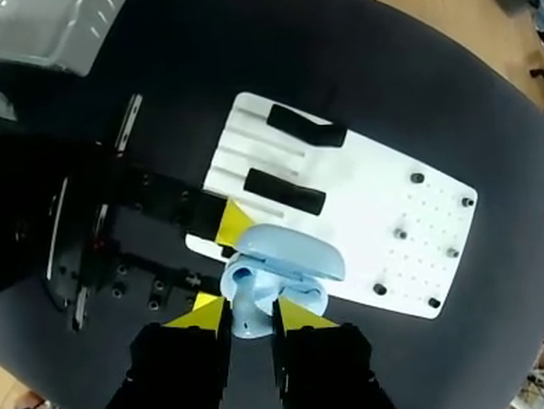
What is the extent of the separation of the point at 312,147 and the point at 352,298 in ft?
0.51

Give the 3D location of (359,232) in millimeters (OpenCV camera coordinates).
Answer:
(86, 27, 279)

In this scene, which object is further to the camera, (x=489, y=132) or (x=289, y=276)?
(x=489, y=132)

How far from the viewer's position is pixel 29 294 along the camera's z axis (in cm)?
26.0

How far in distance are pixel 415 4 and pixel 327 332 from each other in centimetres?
155.7

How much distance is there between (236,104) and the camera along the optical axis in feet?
0.87

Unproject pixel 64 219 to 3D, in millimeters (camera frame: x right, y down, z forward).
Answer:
(-97, 8, 113)

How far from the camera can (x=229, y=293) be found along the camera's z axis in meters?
0.13

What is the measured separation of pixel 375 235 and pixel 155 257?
220 millimetres

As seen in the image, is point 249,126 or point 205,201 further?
point 249,126

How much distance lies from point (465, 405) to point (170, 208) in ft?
1.73

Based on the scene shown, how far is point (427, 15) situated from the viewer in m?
1.06

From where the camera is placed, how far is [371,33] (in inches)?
11.01

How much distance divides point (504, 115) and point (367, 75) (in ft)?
0.73

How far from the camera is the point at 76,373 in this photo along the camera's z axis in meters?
0.27

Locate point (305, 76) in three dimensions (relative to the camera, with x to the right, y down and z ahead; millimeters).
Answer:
(34, -128, 276)

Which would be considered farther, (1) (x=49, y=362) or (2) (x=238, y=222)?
(1) (x=49, y=362)

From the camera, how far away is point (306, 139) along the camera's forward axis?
25.7cm

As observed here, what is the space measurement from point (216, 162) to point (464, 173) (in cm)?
28.1

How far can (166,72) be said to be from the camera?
0.27 metres

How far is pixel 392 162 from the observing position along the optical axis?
280 mm
